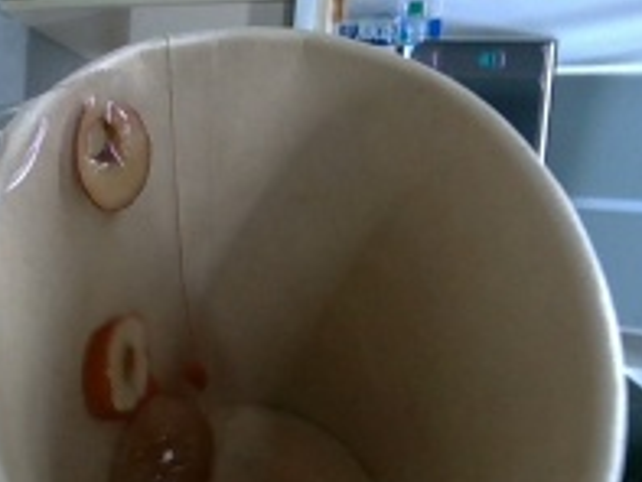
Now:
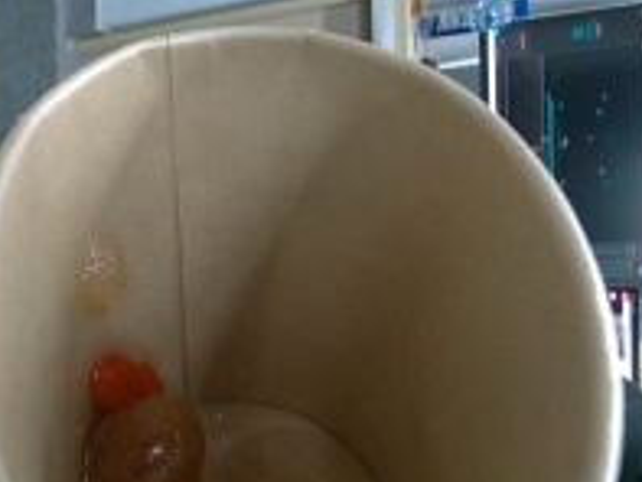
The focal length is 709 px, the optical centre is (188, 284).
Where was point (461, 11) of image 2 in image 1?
[379, 24]
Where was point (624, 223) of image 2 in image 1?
hidden
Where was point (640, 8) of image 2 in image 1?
[541, 44]
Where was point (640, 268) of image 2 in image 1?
hidden
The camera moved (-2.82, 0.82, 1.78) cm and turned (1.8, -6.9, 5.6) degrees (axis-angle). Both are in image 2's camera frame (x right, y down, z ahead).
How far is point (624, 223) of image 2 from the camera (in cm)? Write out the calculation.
Same point in image 1: hidden, so can't triangulate
Estimated depth ≈ 158.2 cm
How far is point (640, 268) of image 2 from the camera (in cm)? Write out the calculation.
Same point in image 1: hidden, so can't triangulate
Estimated depth ≈ 158.0 cm
